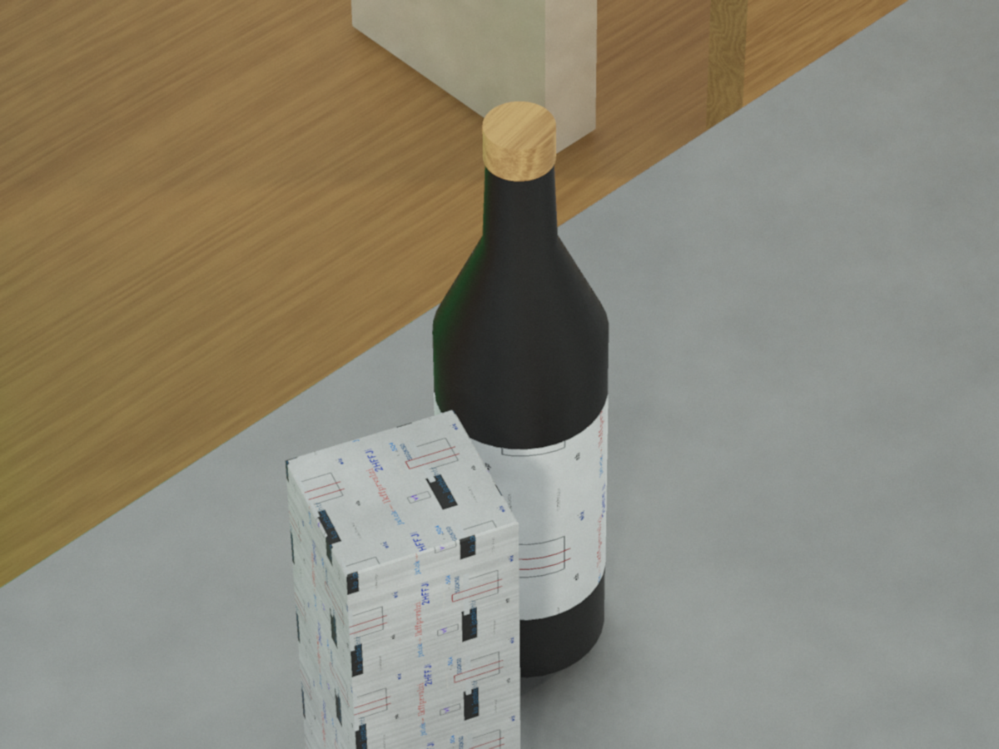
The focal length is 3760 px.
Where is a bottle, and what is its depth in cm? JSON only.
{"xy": [533, 387], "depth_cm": 158.6}
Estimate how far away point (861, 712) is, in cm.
170.1
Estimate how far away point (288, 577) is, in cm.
176.3
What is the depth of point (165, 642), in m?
1.735
